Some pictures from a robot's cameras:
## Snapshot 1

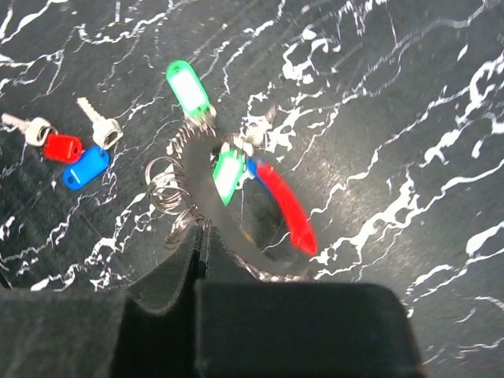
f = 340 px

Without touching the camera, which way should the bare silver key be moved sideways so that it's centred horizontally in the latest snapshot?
right

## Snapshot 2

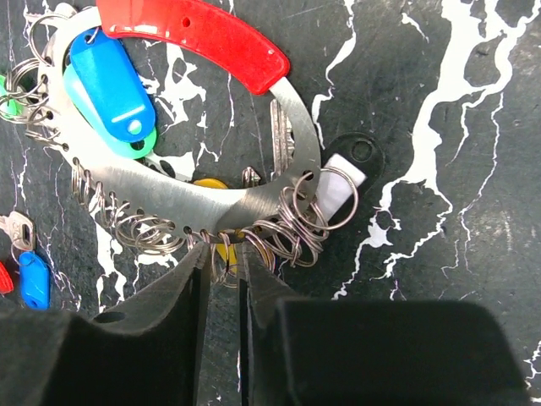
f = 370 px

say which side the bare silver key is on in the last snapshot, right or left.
left

